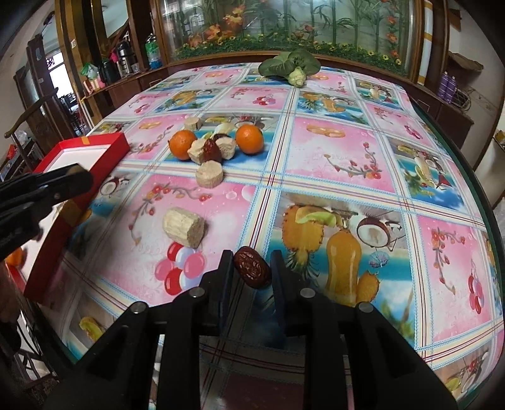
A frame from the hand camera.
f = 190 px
**Question:** In the real world, how long is the wrinkled red date at (253,267) (centimetres)?
**Answer:** About 2.8 centimeters.

**Question:** Can the hand, opened 3 centimeters, get around the wrinkled red date at (253,267)? Answer yes or no.
**Answer:** Yes.

**Question:** What's the range from the camera to the wrinkled red date at (253,267) (centimetres)?
**Answer:** It's roughly 10.8 centimeters from the lens.

**Question:** Any idea how far the leafy green vegetable at (291,67) is from the box at (95,152) (centimetres)?
**Answer:** Just about 41.9 centimeters.

